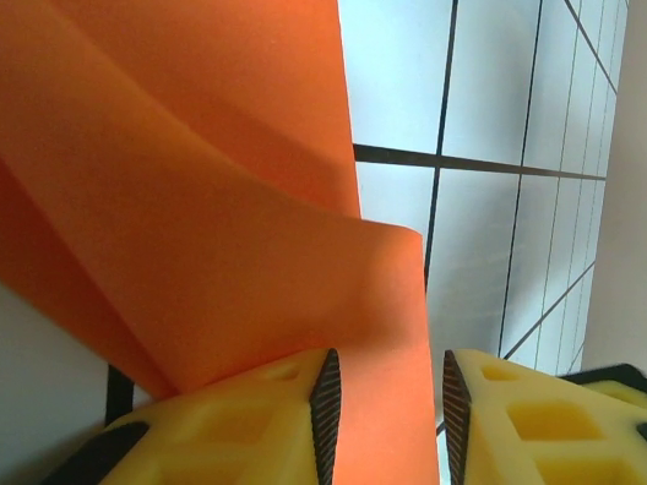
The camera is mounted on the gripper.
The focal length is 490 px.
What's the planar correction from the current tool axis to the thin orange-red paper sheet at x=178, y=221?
Slide 3.1 cm left and 3.8 cm up.
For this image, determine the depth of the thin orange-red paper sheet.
Looks like 6.9 cm.
